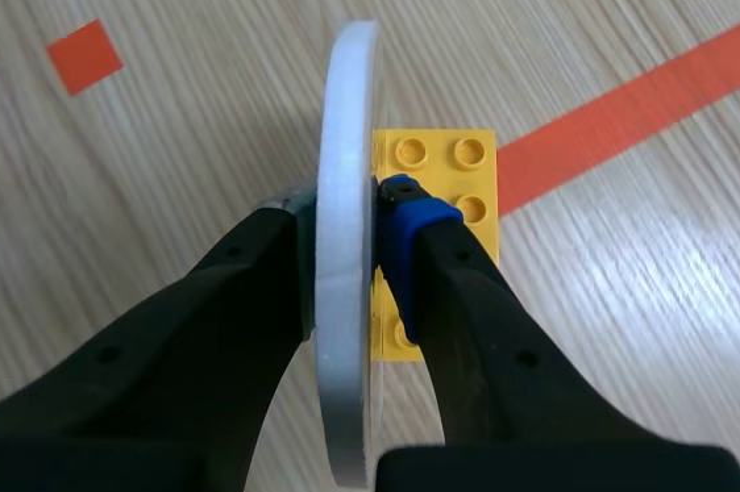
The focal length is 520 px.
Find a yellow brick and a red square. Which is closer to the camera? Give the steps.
Yellow brick: at (449, 159), depth ≈ 14.7 cm
Red square: at (83, 57), depth ≈ 17.1 cm
Comparison: 14.7 < 17.1
Answer: yellow brick
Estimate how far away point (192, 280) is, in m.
0.079
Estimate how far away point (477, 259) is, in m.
0.090
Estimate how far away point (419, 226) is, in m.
0.101
